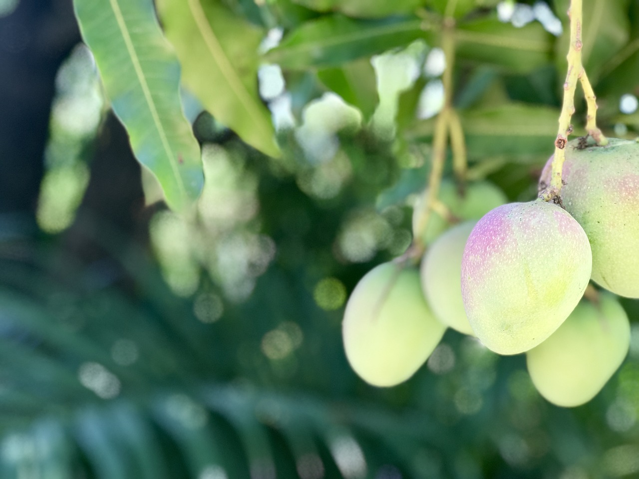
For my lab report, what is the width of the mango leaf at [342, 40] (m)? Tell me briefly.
About 0.037 m, judging by the image.
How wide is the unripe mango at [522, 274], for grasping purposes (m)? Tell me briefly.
Approximately 0.070 m.
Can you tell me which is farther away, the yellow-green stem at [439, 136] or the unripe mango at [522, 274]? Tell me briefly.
The yellow-green stem.
